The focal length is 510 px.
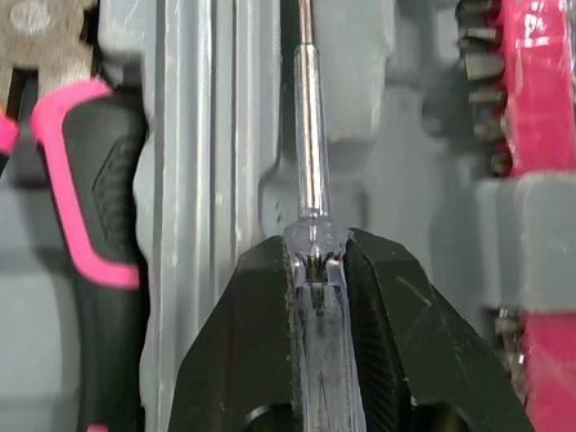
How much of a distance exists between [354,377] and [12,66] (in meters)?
0.09

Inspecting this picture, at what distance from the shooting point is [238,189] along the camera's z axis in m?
0.10

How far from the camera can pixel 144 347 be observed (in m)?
0.10

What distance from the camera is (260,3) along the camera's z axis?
4.11 inches

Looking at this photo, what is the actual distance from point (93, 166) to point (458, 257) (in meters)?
0.08

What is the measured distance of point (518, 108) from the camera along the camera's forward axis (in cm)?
10.6

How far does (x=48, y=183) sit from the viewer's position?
0.350 feet

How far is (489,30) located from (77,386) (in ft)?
0.38

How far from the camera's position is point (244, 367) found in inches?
2.47

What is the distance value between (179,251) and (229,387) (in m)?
0.04

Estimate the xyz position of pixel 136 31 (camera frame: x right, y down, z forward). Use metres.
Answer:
(-0.030, -0.037, 0.099)

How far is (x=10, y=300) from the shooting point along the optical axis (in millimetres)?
102

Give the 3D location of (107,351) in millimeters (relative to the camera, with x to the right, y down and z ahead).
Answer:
(-34, 26, 95)

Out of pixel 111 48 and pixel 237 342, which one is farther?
pixel 111 48

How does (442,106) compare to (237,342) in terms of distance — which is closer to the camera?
(237,342)

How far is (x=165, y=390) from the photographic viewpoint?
9.3 centimetres
